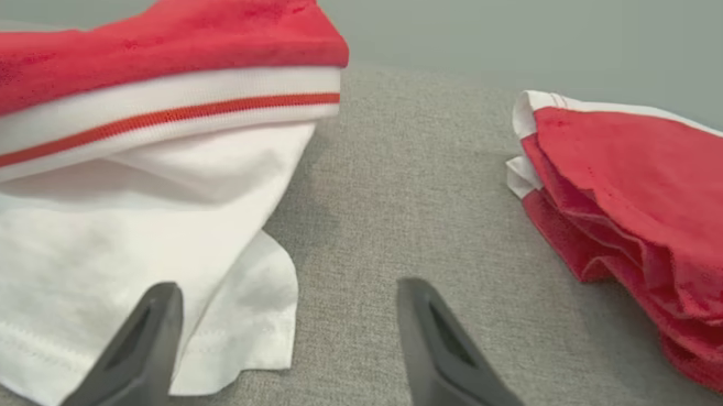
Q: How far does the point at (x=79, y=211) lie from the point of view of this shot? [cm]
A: 14.6 cm
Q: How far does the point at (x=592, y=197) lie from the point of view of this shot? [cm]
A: 21.8 cm
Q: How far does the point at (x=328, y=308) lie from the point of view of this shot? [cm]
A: 18.9 cm
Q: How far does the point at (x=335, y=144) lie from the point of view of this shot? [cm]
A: 27.3 cm
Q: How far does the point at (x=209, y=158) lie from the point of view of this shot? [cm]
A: 15.4 cm
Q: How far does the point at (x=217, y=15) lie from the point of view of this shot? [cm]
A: 16.6 cm
